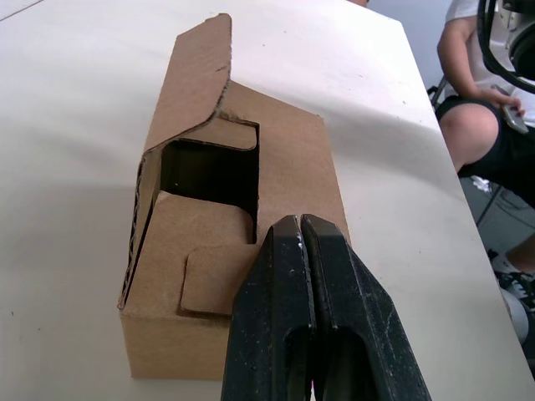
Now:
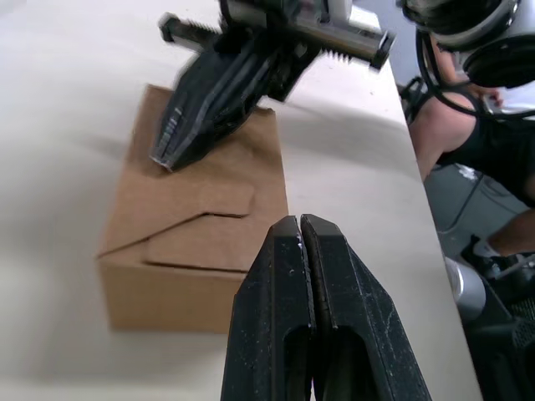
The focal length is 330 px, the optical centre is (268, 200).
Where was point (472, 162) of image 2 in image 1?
[492, 174]
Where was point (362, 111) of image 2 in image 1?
[395, 119]
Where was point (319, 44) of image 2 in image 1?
moved
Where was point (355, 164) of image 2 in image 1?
[394, 176]
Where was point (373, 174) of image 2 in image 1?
[413, 187]
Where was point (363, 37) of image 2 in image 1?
moved
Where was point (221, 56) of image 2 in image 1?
moved
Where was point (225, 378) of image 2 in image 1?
on the gripper
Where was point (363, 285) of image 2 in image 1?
on the gripper
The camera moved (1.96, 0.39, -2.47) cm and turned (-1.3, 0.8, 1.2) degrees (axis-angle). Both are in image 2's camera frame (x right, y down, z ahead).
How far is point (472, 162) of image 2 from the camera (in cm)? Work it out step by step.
Match in image 1: (492, 174)
Lens distortion: small
With the camera's turn undone = (492, 174) rotated by (1.3, -0.8, -1.2) degrees = (485, 162)
Disparity in x = 485 - 472 = 13 px
Pixels from centre = 485 - 268 = 217 px
Depth = (focal length × move right - pixels from centre × move ahead) / disparity = (330 × 1.96 - 217 × (-2.47)) / 13 = (646.8 - (-535.99)) / 13 = 1182.79 / 13 = 91.0 cm
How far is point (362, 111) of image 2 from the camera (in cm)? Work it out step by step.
Match in image 1: (395, 119)
Lens distortion: small
With the camera's turn undone = (395, 119) rotated by (1.3, -0.8, -1.2) degrees = (389, 109)
Disparity in x = 389 - 362 = 27 px
Pixels from centre = 389 - 268 = 121 px
Depth = (focal length × move right - pixels from centre × move ahead) / disparity = (330 × 1.96 - 121 × (-2.47)) / 27 = (646.8 - (-298.87)) / 27 = 945.67 / 27 = 35.0 cm
